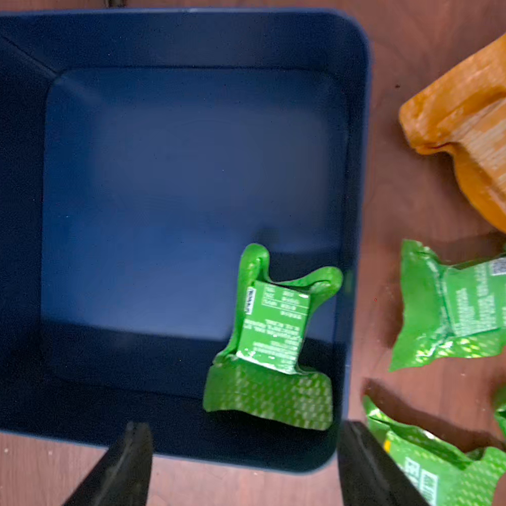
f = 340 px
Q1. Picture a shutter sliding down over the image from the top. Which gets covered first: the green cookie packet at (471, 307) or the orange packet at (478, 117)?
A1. The orange packet.

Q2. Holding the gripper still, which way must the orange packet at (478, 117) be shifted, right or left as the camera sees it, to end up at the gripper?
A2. Left.

